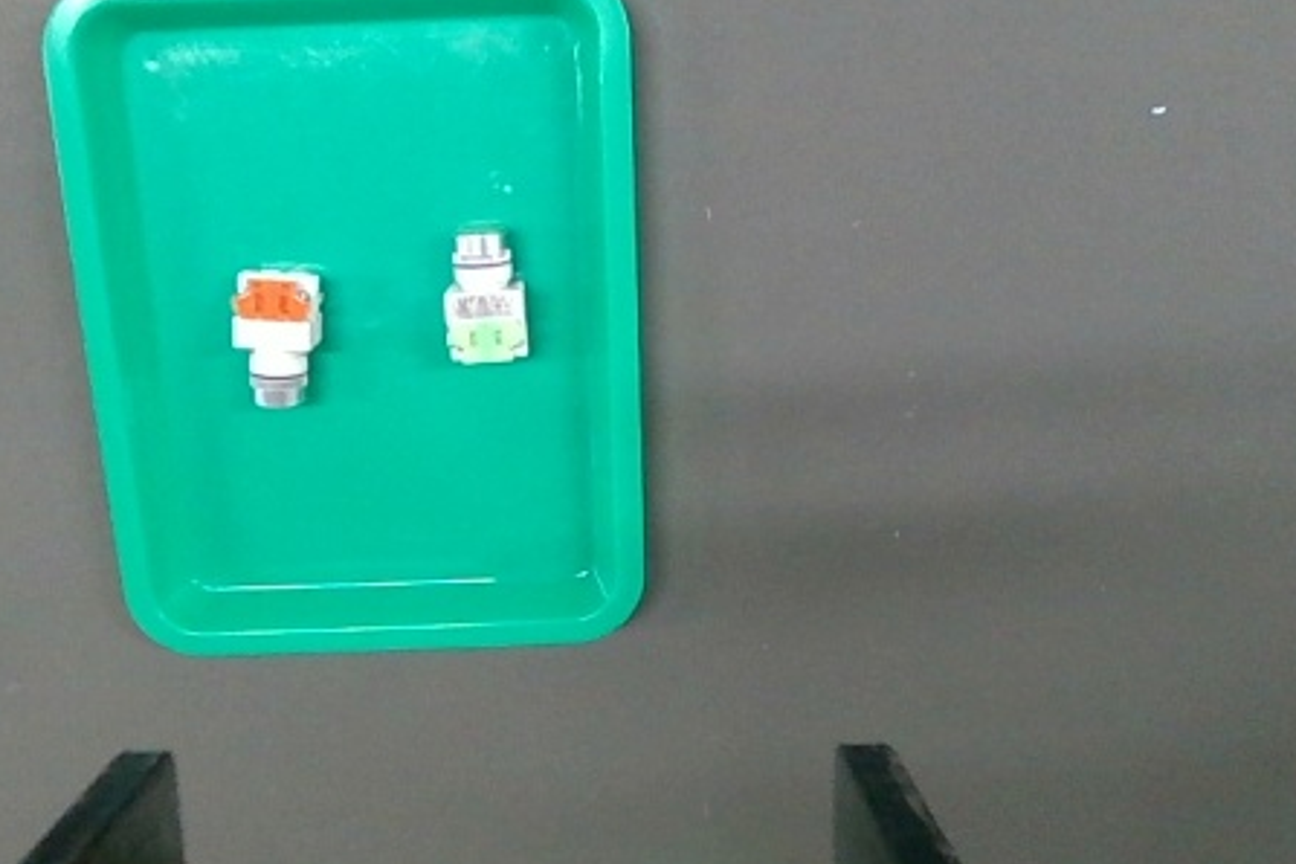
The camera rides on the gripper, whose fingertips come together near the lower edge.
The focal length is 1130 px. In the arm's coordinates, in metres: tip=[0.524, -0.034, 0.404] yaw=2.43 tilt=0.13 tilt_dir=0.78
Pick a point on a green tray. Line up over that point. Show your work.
Green tray: pixel (314, 117)
Spot straight below the gripper: (570, 344)
Gap right in the image ≈ -0.119 m
Gap up in the image ≈ 0.112 m
Image right, in the arm's axes = (cos(yaw), sin(yaw)) = (cos(2.43), sin(2.43)) = (-0.757, 0.653)
Image up, in the arm's axes = (-sin(yaw), cos(yaw)) = (-0.653, -0.757)
Move = gap right × image right + gap up × image up = -0.119 × (-0.757, 0.653) + 0.112 × (-0.653, -0.757) = (0.017, -0.162) m
New position = tip + move = (0.524, -0.034) + (0.017, -0.162) = (0.541, -0.196) m
Length of the move = √(0.017² + (-0.162)²) = 0.163 m
Lined up already (within 0.02 m)? 0.163 ≥ 0.02, so no
